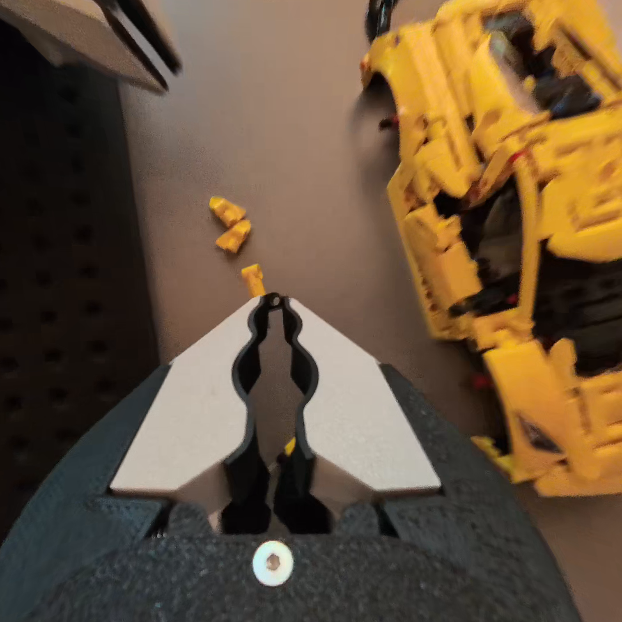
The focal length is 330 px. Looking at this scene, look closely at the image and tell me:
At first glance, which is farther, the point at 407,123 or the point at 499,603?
the point at 407,123

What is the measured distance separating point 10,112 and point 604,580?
1.411ft

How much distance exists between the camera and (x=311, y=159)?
22.1 cm

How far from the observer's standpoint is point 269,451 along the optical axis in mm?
185

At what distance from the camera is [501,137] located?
0.538ft

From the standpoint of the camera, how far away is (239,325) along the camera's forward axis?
11.2 centimetres

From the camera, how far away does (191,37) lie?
0.750 ft

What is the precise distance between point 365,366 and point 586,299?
14.0 centimetres

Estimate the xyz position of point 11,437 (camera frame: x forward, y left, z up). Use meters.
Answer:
(0.154, 0.158, -0.067)

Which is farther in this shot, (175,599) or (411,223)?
(411,223)

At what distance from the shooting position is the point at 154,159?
21.1 cm

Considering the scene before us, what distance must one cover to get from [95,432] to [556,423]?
0.181 meters

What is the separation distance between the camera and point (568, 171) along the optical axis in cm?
15.5

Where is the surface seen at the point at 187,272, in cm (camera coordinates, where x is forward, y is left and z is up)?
(20.0, 7.7, 2.3)

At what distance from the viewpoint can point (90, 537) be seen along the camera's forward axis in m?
0.050

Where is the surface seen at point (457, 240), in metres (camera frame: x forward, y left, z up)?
(0.175, -0.071, 0.033)

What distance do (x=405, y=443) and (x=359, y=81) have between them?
0.241 m

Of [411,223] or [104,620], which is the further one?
[411,223]

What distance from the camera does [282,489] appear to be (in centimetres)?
18.2

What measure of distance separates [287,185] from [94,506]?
200 mm

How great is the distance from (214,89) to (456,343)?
224 mm
